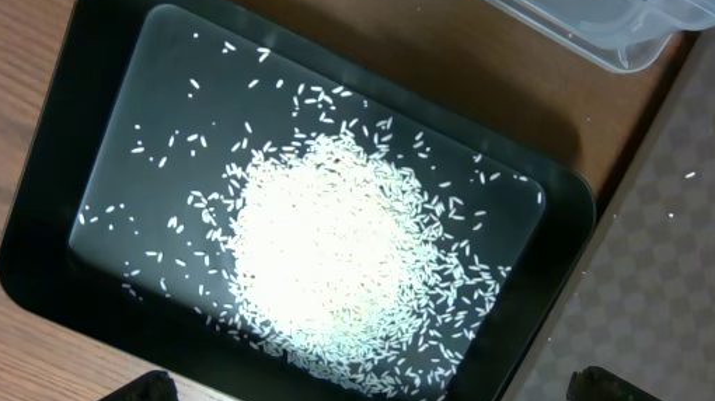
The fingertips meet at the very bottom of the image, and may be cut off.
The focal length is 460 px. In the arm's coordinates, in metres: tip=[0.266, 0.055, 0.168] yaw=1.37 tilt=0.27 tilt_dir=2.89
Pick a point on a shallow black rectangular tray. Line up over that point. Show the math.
Shallow black rectangular tray: at (53, 288)
Spot straight below the gripper: (365, 236)
Error right in the picture ≈ -0.178 m
Error up in the picture ≈ -0.030 m
Picture right, in the arm's axes = (cos(yaw), sin(yaw)) = (cos(1.37), sin(1.37)) = (0.199, 0.980)
Picture up, in the arm's axes = (-sin(yaw), cos(yaw)) = (-0.980, 0.199)
Move = error right × picture right + error up × picture up = -0.178 × (0.199, 0.980) + (-0.030) × (-0.980, 0.199) = (-0.006, -0.180) m
New position = tip + move = (0.266, 0.055) + (-0.006, -0.180) = (0.260, -0.125) m
Distance to move = √((-0.006)² + (-0.180)²) = 0.180 m
Already lined up (within 0.02 m)? 0.180 ≥ 0.02, so no
